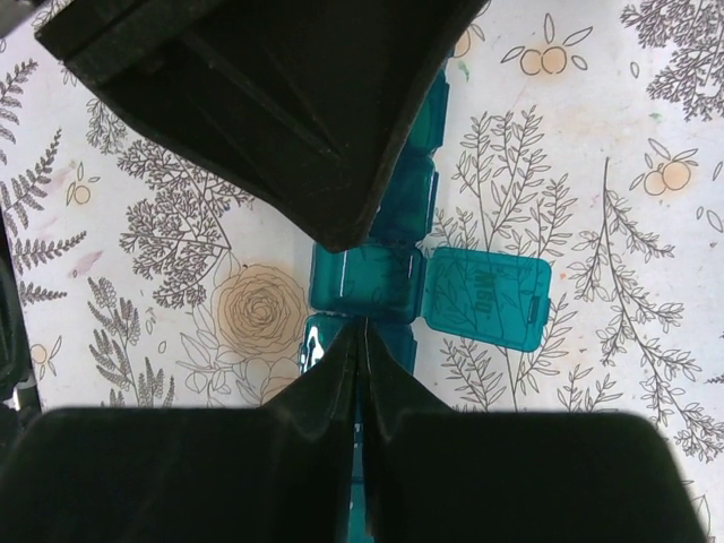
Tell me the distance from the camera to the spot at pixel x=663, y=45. ~156 millimetres
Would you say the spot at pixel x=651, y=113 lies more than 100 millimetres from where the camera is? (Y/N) Y
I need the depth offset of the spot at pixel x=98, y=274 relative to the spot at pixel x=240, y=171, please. ~82 millimetres
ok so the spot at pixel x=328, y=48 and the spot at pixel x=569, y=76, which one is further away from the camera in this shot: the spot at pixel x=569, y=76
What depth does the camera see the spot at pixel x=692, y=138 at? ~158 millimetres
